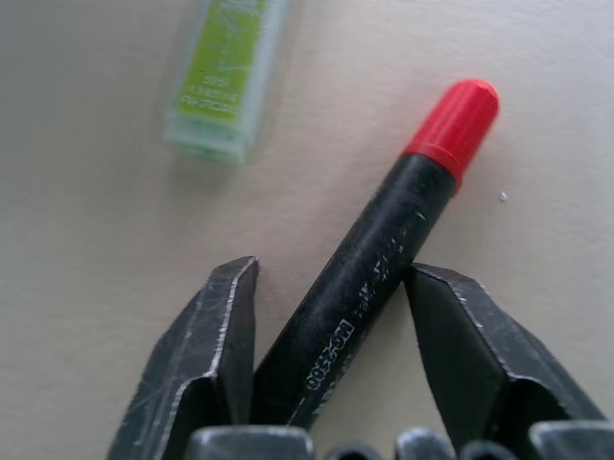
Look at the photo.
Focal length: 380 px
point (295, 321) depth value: 0.089 metres
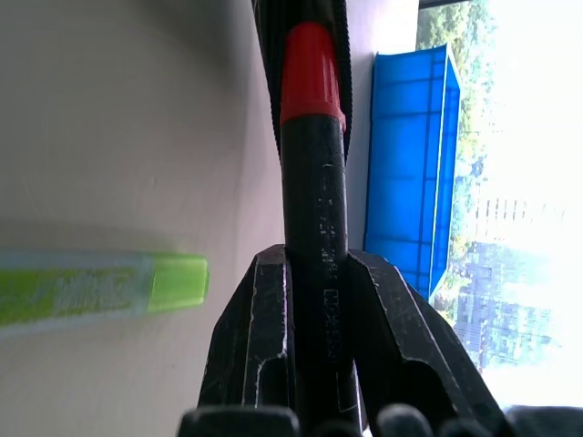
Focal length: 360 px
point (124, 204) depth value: 0.144 metres
